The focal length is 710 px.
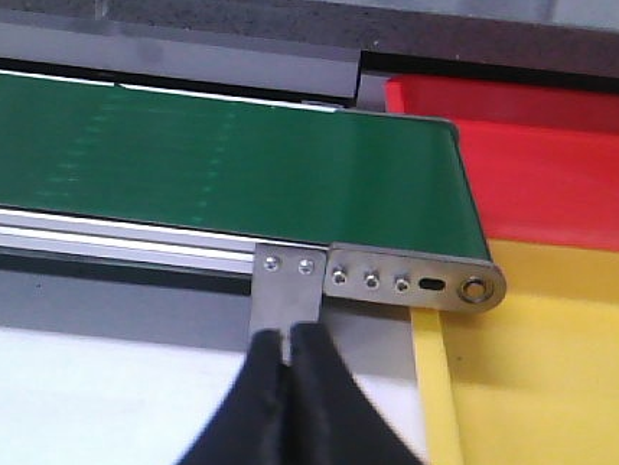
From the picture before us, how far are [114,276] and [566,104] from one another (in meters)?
0.413

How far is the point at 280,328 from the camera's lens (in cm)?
34.5

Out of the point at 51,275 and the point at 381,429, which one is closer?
the point at 381,429

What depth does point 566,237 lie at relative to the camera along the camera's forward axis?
417 mm

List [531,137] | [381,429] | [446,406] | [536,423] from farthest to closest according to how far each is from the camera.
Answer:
1. [531,137]
2. [536,423]
3. [446,406]
4. [381,429]

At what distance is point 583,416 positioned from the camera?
13.57 inches

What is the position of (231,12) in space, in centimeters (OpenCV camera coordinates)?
(-6.5, -18.3, 57.9)

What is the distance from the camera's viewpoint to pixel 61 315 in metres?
0.369

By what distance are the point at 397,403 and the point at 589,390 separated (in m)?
0.097

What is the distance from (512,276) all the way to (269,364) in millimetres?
344

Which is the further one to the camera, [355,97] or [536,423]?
[355,97]

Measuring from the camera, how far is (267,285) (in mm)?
333

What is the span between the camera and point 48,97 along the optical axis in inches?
16.68

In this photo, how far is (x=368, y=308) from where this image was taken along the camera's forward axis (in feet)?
1.305

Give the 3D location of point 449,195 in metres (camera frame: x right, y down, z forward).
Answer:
(0.073, -0.019, 0.372)

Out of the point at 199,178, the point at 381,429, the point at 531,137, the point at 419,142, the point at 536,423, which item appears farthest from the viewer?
the point at 531,137

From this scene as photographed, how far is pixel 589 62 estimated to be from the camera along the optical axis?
58.4 centimetres

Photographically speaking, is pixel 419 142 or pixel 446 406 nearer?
pixel 446 406

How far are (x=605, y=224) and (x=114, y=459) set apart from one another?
1.174ft

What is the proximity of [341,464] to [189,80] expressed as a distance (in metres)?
0.592

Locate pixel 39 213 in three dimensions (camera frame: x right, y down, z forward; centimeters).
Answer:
(-12.3, -0.9, 32.1)

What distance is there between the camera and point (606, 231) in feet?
1.599

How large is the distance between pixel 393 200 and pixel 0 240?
19.0cm
